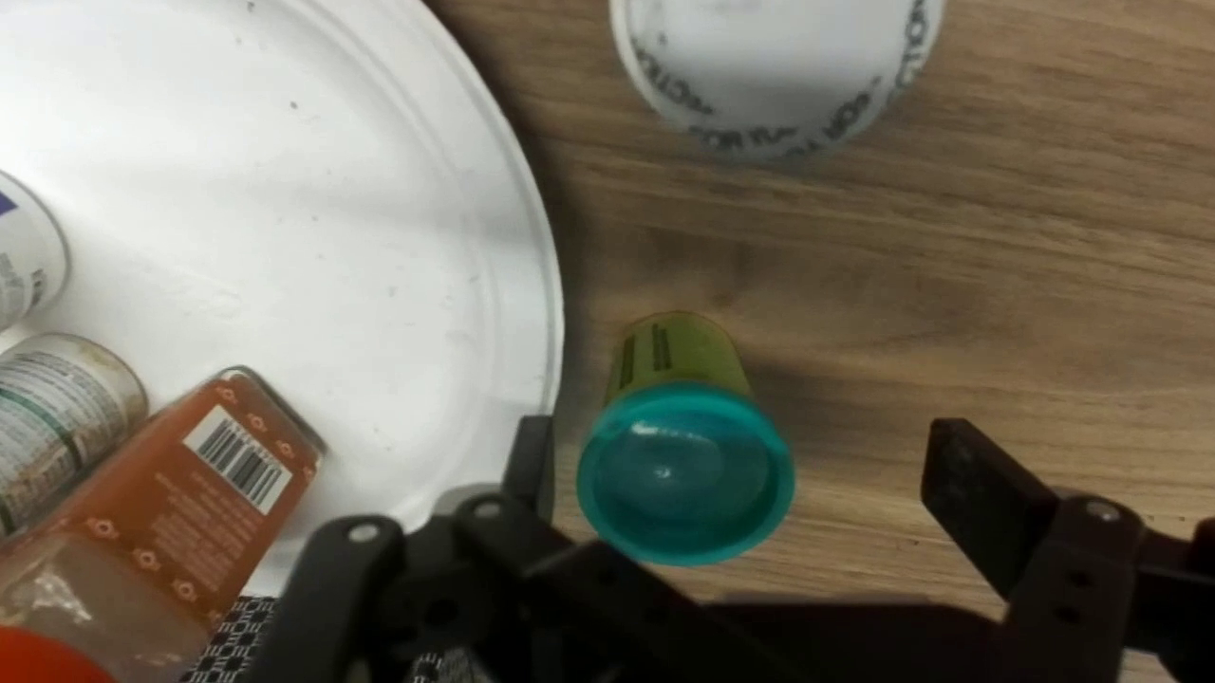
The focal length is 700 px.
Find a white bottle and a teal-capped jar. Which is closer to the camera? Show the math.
White bottle: at (778, 73), depth: about 9.2 cm
Teal-capped jar: at (677, 442), depth: about 16.2 cm
Depths: 9.2 < 16.2
Closer to the camera: white bottle
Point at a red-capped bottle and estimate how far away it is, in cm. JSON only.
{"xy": [181, 493], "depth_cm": 17.7}
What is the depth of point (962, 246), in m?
0.190
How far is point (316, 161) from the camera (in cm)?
18.3
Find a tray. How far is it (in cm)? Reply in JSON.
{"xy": [379, 180], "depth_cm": 18.4}
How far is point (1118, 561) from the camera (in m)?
0.096
